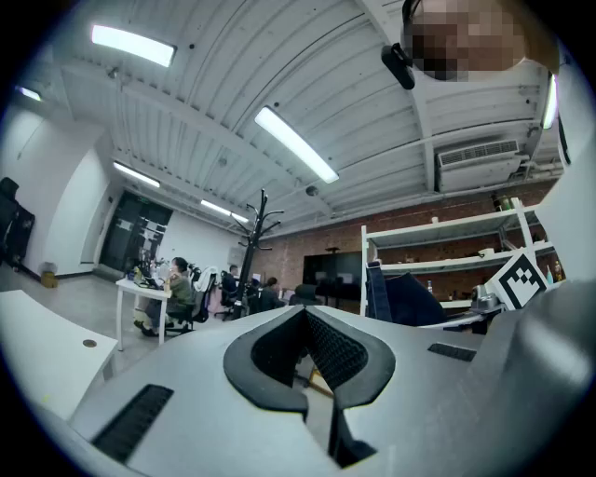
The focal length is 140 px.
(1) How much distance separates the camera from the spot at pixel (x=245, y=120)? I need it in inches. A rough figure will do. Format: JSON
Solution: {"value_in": 56}
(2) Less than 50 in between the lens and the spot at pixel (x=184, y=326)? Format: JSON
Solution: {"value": false}
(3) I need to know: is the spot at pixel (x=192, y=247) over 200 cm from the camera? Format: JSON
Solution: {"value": true}
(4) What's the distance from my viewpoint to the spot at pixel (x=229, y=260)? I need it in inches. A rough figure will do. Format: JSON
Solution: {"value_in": 184}
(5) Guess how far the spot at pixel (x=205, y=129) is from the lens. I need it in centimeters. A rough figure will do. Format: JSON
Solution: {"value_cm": 132}
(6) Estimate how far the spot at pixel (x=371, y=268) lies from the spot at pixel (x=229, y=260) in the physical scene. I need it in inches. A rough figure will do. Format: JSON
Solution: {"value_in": 206}
